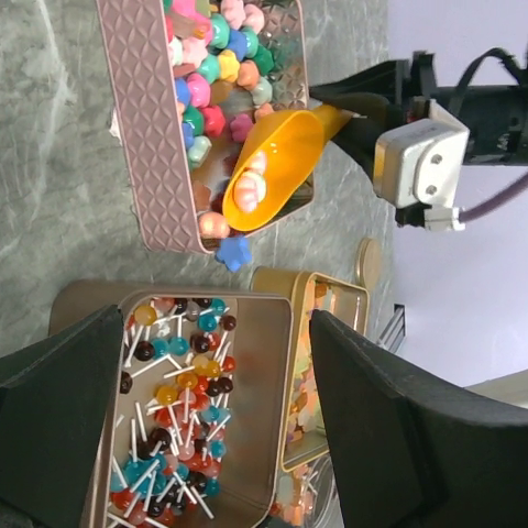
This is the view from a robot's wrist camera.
> Is the yellow scoop right of the gripper or left of it?
right
> How much more forward travel do the fingers need to be level with the yellow scoop?
198 mm
